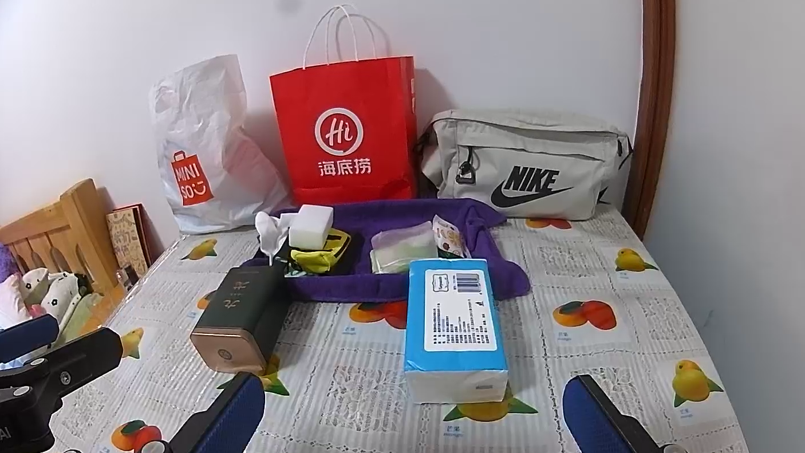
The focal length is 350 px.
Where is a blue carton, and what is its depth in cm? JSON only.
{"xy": [453, 341], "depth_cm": 30.8}
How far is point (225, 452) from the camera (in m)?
0.077
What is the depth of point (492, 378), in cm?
29.2
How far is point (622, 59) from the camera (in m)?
0.529
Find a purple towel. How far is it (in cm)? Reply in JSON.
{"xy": [373, 217], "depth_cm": 59.5}
